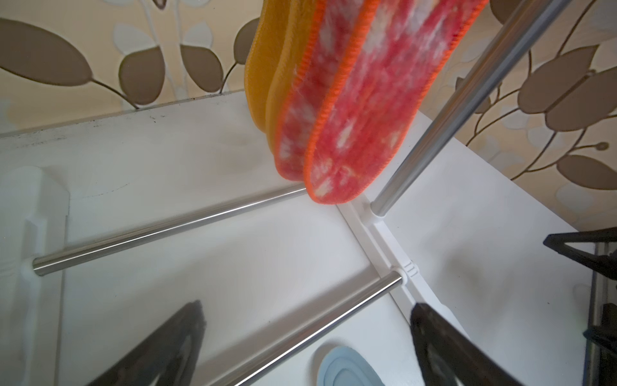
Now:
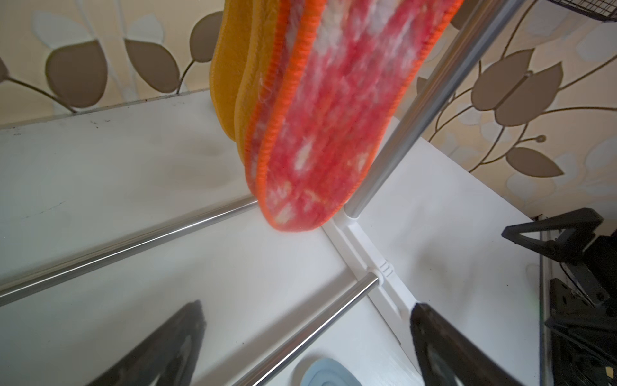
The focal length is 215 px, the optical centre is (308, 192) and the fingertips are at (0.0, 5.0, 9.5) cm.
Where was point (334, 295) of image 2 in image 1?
[355, 290]
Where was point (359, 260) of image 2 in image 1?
[383, 258]
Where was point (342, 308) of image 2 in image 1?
[361, 303]
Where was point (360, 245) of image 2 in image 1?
[385, 244]
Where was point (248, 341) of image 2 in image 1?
[274, 321]
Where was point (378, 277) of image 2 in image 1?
[402, 276]
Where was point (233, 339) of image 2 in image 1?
[259, 318]
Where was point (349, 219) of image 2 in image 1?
[375, 217]
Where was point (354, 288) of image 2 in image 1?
[376, 285]
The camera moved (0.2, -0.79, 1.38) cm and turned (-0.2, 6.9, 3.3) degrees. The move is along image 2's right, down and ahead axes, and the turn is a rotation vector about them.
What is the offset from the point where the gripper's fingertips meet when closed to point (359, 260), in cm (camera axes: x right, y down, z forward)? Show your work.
Match in image 1: (383, 258)
Lens distortion: small
Corrected for the turn = (383, 258) rotated by (0.2, -6.9, -3.3) degrees = (358, 251)
Disparity in y = 251 - 260 = -9 px, too small to triangulate
Estimated depth ≈ 28.5 cm
Right of the camera ≈ 6.7 cm
Down from the camera ≈ 8.5 cm
From the fingertips = (right, down, depth) - fingertips = (6.7, 8.5, 28.5) - (0.0, 5.0, 9.5) = (6.7, 3.5, 19.0) cm
Between the fingers? no
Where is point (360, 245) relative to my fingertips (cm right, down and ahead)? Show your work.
Match in image 1: (385, 244)
Lens distortion: small
Corrected for the turn = (385, 244) rotated by (0.2, -6.9, -3.3) degrees = (360, 238)
Disparity in y = 238 - 245 = -7 px, too small to triangulate
Estimated depth ≈ 28.4 cm
Right of the camera ≈ 6.8 cm
Down from the camera ≈ 6.6 cm
From the fingertips = (right, down, depth) - fingertips = (6.8, 6.6, 28.4) - (0.0, 5.0, 9.5) = (6.8, 1.6, 18.9) cm
Between the fingers? no
